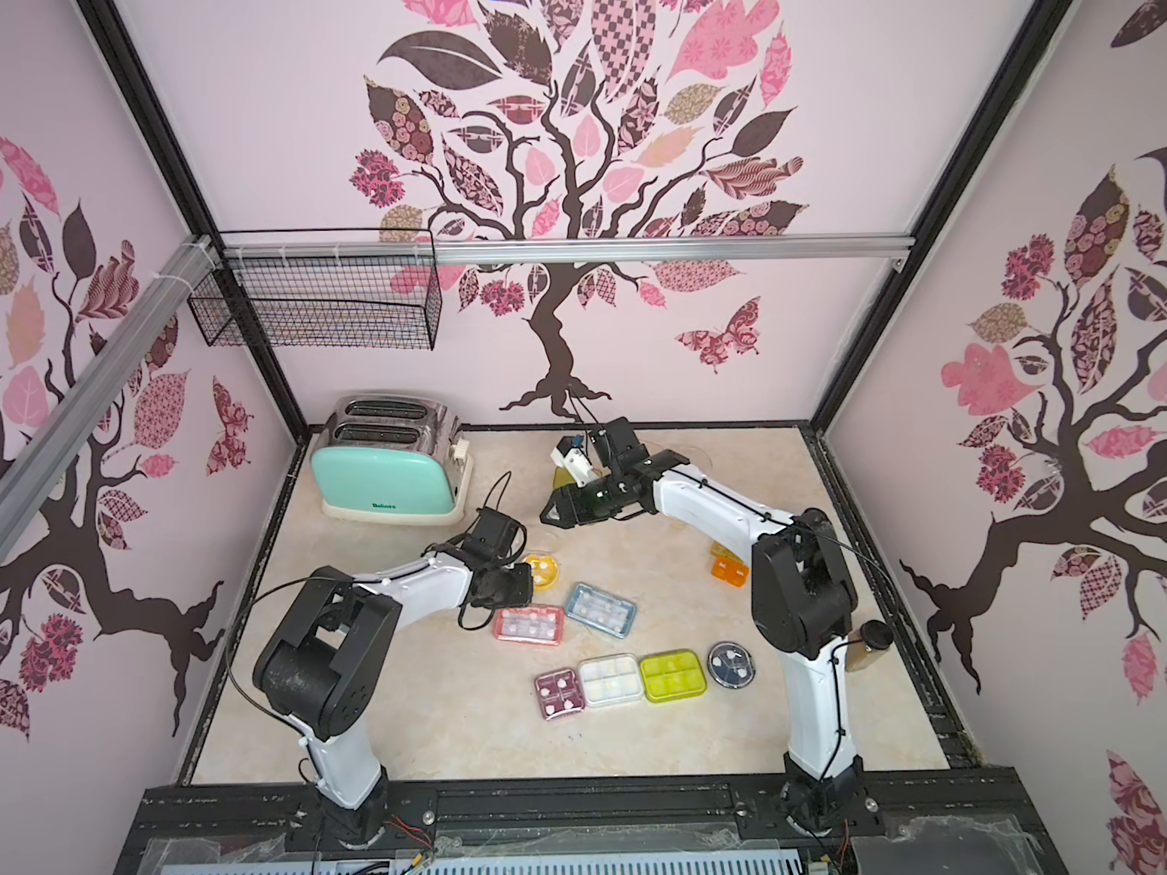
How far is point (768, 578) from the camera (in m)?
0.550
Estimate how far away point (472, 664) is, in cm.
90.5
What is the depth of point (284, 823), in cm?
75.4
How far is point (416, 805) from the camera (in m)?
0.752
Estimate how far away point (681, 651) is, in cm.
89.7
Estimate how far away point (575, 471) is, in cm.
88.3
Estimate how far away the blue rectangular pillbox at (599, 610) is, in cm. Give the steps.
Real size ≈ 12.3 cm
Edge pixels: (565, 597), (633, 624)
Size in the image = √((633 - 565)² + (624 - 597)²) = 73 px
Focal length ≈ 550 px
Distance = focal length · real size / size in the image = 550 · 12.3 / 73 = 92.7 cm
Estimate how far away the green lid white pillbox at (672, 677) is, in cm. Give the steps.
Real size ≈ 10.1 cm
Edge pixels: (642, 684), (703, 670)
Size in the image = √((703 - 642)² + (684 - 670)²) = 63 px
Distance = focal length · real size / size in the image = 550 · 10.1 / 63 = 88.2 cm
